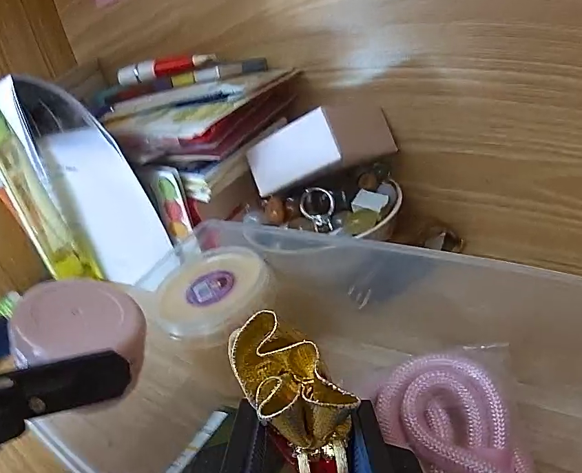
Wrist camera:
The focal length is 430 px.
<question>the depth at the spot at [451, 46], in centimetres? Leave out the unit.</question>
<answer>23.3</answer>
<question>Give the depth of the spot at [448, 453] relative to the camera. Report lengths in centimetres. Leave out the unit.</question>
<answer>14.6</answer>
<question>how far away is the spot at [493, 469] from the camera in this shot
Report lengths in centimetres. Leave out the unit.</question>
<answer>13.3</answer>
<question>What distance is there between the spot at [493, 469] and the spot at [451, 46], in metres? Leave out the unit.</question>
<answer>0.232</answer>
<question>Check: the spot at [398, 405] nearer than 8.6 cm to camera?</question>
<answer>Nope.</answer>
